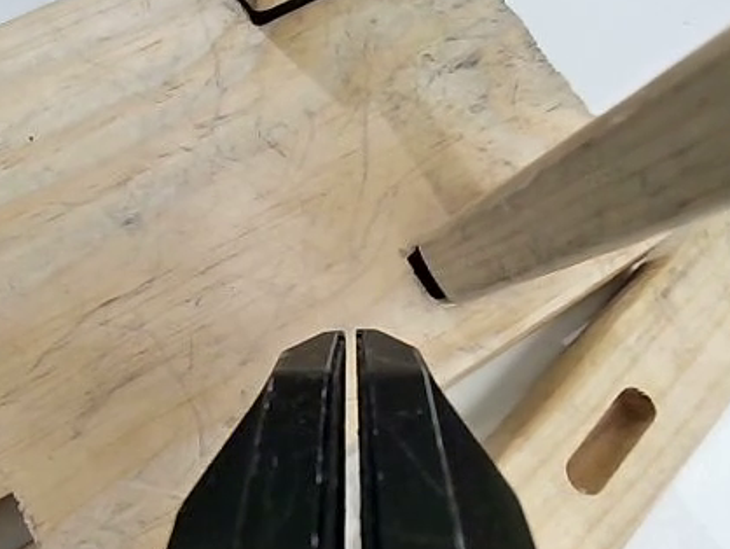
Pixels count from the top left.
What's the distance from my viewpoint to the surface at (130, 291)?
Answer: 12.4 centimetres.
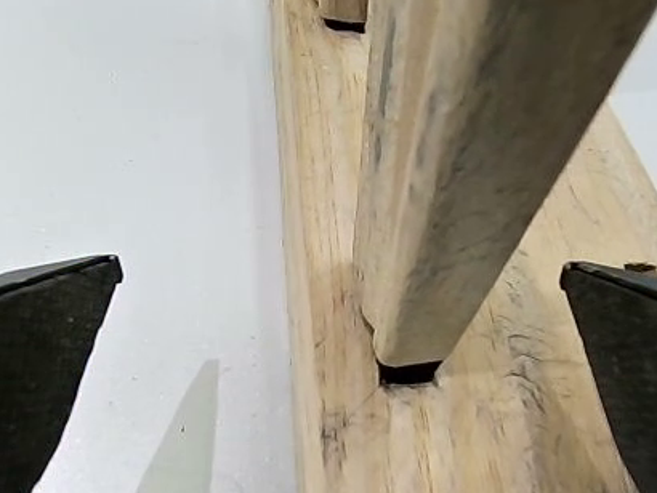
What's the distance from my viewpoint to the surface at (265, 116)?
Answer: 19.4 centimetres.
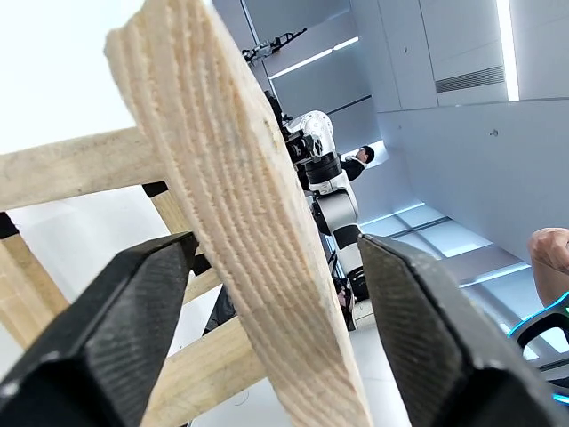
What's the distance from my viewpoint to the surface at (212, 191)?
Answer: 7.3 centimetres.
